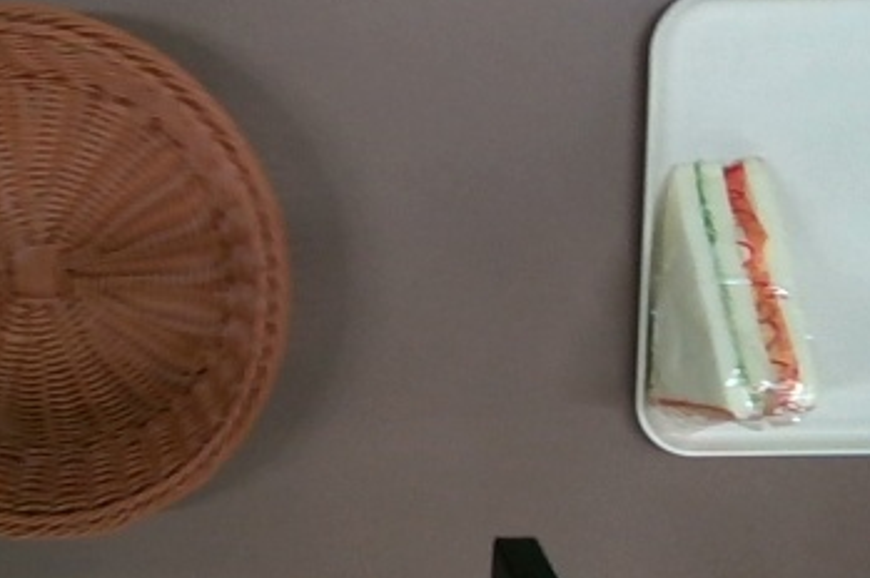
The distance from the fingertips to the basket at <18, 267> is 42.3 centimetres.
Measured sideways from the fingers, the position of the sandwich at <729, 295> is 21.3 centimetres right.
To be level with the sandwich at <729, 295>, the gripper must still advance 32.2 centimetres.
